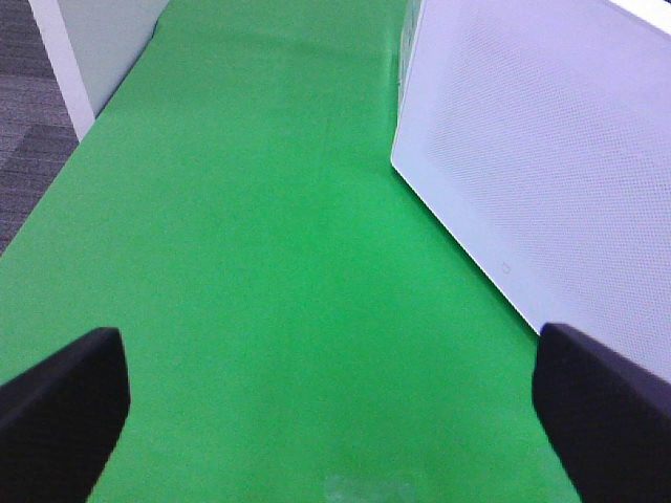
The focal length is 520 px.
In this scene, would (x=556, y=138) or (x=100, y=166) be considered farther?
(x=100, y=166)

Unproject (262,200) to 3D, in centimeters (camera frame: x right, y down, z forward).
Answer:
(-7.0, -2.8, 51.2)

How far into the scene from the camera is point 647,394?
0.087 metres

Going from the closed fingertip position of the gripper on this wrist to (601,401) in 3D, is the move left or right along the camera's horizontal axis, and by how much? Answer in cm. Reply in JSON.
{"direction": "right", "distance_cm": 4.9}

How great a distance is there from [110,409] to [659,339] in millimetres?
325

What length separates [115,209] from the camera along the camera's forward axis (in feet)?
1.634

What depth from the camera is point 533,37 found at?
326 millimetres

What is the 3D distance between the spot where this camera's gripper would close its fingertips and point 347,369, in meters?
0.287

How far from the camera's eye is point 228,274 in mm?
452

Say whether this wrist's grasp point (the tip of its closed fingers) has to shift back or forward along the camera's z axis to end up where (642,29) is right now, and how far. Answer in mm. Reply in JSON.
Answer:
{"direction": "forward", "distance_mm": 146}

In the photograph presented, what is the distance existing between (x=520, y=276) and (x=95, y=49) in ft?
1.650

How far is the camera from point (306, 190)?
0.524 m

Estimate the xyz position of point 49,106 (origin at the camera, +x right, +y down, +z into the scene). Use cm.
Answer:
(-95.5, -41.1, 175.8)

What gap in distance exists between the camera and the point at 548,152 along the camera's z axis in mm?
346

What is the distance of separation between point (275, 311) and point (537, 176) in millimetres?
228

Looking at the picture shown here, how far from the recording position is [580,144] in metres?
0.322

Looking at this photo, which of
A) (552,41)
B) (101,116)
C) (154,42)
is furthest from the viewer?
(154,42)

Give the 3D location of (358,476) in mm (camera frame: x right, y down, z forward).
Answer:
(16, 166, 349)

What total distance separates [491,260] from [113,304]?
0.316m

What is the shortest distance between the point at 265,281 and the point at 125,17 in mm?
401

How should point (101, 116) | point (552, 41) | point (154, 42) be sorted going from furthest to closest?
1. point (154, 42)
2. point (101, 116)
3. point (552, 41)

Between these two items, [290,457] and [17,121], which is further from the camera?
[17,121]

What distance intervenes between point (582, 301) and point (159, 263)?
0.340 meters

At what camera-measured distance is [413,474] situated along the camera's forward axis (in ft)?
1.152

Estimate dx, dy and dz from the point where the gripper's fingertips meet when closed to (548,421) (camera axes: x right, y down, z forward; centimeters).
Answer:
(4.8, 1.1, -0.5)

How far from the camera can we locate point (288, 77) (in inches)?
25.70

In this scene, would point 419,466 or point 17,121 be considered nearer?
point 419,466
